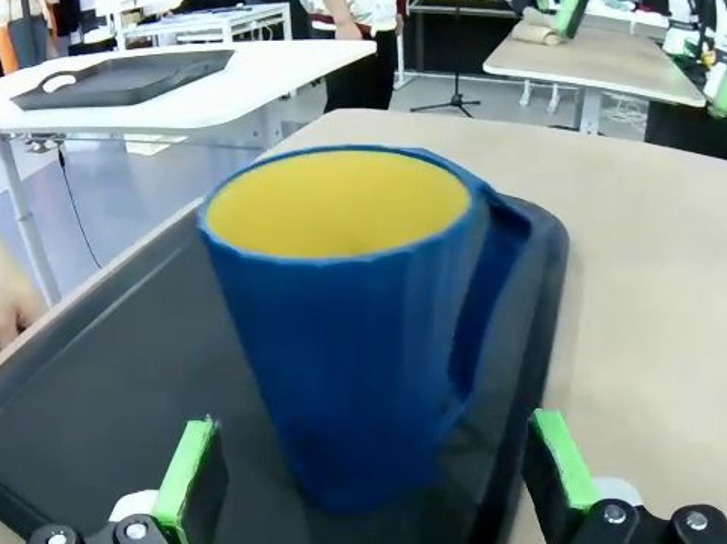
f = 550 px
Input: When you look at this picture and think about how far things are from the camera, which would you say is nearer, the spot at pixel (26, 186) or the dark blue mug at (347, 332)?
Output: The dark blue mug at (347, 332) is nearer the lens.
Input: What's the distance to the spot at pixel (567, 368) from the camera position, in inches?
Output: The camera is 10.2 inches from the spot at pixel (567, 368).
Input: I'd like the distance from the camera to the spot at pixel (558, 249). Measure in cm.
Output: The camera is 33.0 centimetres from the spot at pixel (558, 249).
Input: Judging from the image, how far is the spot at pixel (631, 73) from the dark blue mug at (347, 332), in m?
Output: Around 1.621 metres, point to point.
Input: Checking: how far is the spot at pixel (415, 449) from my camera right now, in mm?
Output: About 183 millimetres.
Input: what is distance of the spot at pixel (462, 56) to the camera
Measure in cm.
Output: It's roughly 385.9 centimetres from the lens.
